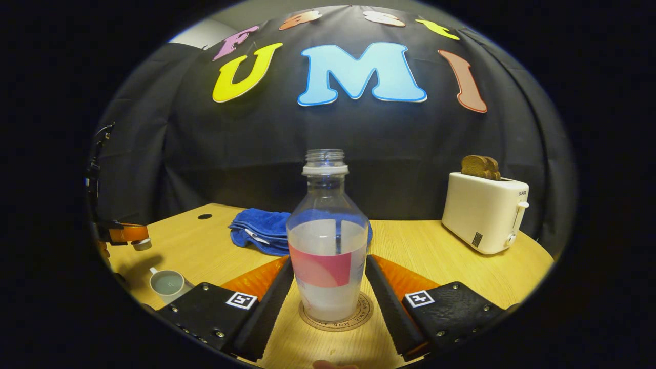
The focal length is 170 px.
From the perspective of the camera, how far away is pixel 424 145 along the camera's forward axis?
0.36m

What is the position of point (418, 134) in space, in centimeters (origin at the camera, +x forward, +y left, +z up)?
(35.4, -22.3, 15.6)

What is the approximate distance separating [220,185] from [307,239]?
0.62 meters

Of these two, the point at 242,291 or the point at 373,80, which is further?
the point at 373,80

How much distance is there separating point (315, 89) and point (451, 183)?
45.5cm

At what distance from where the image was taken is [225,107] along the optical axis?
0.46m

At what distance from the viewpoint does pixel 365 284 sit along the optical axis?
0.625 feet

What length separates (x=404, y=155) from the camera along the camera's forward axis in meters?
0.38

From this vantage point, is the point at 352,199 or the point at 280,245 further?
the point at 352,199

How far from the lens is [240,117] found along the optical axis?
457mm

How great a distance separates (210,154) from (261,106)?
0.30 m

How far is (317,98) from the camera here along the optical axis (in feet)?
1.29

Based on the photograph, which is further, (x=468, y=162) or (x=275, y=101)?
(x=275, y=101)

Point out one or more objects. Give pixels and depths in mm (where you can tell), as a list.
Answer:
- water bottle [328, 256]
- blue towel [256, 231]: 295 mm
- round coaster [359, 319]
- white teapot [166, 283]
- small teapot lid [140, 244]
- white toaster [484, 212]

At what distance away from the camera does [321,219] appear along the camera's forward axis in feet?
0.32

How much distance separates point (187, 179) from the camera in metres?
0.61

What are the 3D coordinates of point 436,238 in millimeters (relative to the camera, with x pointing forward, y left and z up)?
(301, -239, -124)

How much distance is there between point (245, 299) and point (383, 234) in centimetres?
33.8
